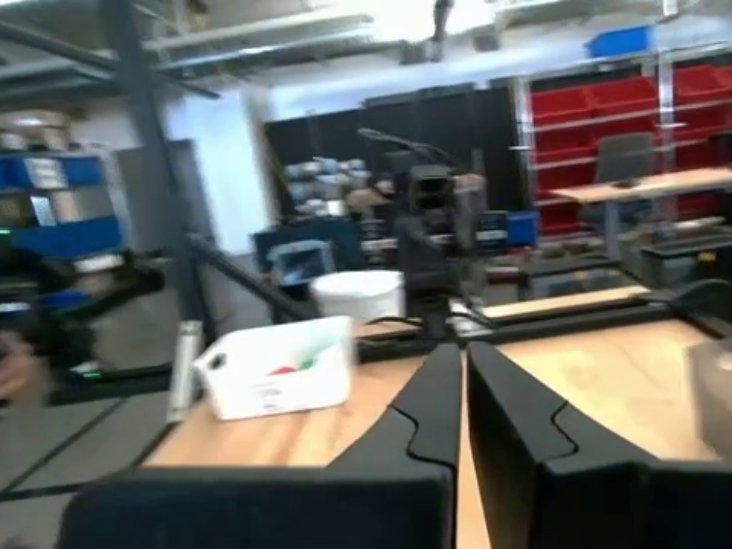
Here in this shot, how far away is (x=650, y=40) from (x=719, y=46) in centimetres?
61.7

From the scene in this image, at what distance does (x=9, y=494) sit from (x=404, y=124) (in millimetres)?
3645

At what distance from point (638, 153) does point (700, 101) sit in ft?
2.368

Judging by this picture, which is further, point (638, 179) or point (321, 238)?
point (638, 179)

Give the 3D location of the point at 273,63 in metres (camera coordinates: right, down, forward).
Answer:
(-0.847, -1.971, 4.709)

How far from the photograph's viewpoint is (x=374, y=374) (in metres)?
0.725

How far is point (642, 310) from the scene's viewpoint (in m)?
0.718

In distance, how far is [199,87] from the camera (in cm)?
483.5

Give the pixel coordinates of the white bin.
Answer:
(281,374)

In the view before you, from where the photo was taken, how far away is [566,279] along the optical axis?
2.349 m

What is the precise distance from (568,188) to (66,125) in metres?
3.869

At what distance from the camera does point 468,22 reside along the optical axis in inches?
172.01

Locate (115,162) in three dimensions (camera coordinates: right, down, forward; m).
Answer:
(-1.951, -0.878, 4.055)

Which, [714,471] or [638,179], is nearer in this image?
[714,471]

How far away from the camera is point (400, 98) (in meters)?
4.441

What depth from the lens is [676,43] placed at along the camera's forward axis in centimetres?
392.4

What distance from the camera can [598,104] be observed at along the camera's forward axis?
12.381 ft

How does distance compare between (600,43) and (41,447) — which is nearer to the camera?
(41,447)
